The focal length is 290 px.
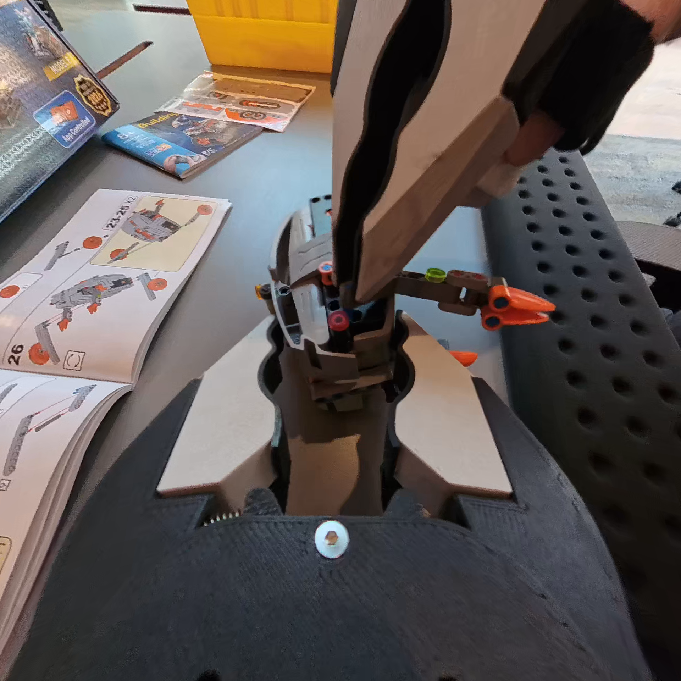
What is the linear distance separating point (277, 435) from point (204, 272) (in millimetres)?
188

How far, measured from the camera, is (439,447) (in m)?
0.07

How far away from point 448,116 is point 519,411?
0.15 meters

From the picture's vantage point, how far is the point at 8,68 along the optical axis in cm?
22.4

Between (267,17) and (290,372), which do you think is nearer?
(290,372)

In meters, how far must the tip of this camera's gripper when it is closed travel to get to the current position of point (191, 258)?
0.14

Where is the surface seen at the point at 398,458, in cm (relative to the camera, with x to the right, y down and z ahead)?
(1.4, 2.9, 7.1)

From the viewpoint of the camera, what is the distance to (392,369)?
127 mm

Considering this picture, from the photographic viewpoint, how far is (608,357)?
16.9 centimetres

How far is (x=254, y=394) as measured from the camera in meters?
0.09

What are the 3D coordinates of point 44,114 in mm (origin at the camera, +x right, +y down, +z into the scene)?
(-250, -192, 242)

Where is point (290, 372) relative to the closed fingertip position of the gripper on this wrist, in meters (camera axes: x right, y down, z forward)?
(-0.031, 0.034, 0.026)

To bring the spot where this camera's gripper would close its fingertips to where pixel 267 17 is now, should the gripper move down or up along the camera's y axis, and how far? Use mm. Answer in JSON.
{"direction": "up", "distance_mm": 409}

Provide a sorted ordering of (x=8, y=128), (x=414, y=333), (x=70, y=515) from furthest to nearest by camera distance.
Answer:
1. (x=8, y=128)
2. (x=70, y=515)
3. (x=414, y=333)

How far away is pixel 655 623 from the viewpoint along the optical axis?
0.352 ft

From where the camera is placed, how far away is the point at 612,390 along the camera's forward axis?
0.508 ft

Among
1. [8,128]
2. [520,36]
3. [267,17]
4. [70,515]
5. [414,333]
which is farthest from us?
[267,17]

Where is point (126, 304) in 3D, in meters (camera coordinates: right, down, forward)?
(-0.143, -0.024, 0.191)

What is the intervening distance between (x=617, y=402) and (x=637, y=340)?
0.05m

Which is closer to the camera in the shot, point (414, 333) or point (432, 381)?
point (432, 381)

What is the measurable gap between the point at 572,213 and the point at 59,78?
457mm

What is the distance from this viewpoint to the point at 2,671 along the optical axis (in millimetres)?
112

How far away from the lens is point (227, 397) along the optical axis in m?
0.09

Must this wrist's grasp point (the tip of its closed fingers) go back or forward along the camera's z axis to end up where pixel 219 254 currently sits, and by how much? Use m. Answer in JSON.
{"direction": "forward", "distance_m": 0.078}

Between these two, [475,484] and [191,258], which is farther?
[191,258]

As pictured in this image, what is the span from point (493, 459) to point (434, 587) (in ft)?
0.11

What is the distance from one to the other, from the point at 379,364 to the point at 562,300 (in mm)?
145
